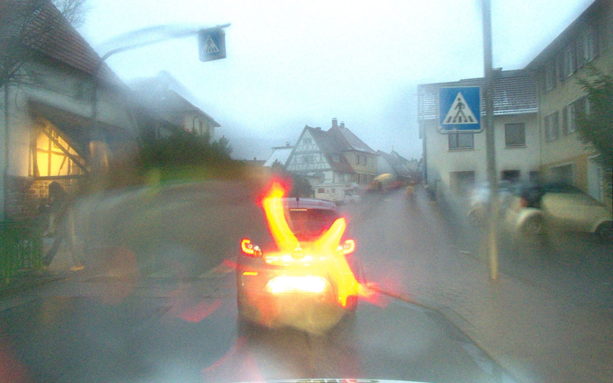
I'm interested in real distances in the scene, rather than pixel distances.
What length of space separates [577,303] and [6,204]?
66.9 feet

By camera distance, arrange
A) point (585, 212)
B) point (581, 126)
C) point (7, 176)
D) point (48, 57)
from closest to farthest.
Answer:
point (48, 57), point (581, 126), point (585, 212), point (7, 176)

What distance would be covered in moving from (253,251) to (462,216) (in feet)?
50.9

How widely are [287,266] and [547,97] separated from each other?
23.9m

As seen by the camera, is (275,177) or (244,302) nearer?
(244,302)

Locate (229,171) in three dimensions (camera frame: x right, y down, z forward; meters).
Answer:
(-4.34, -0.86, 27.27)

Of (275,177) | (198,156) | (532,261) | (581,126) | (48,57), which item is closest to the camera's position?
(48,57)

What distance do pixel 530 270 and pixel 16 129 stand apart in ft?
64.2

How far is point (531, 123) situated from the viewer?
32.2 m

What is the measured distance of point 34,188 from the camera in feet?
69.3

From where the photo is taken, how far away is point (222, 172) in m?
26.8

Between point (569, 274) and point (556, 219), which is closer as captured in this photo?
point (569, 274)

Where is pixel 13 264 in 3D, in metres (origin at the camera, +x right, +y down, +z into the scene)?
(-4.90, 1.19, 8.47)

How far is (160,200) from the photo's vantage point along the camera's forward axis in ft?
81.3

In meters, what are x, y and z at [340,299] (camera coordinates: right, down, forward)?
(0.35, 1.27, 6.21)

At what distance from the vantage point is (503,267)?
1004 centimetres

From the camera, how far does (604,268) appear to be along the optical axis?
363 inches

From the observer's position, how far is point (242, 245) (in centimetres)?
620

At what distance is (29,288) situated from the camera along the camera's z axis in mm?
8334

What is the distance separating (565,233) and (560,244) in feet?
1.00

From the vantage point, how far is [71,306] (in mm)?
10244

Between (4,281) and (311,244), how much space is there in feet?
18.7

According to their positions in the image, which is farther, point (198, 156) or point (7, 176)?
point (198, 156)
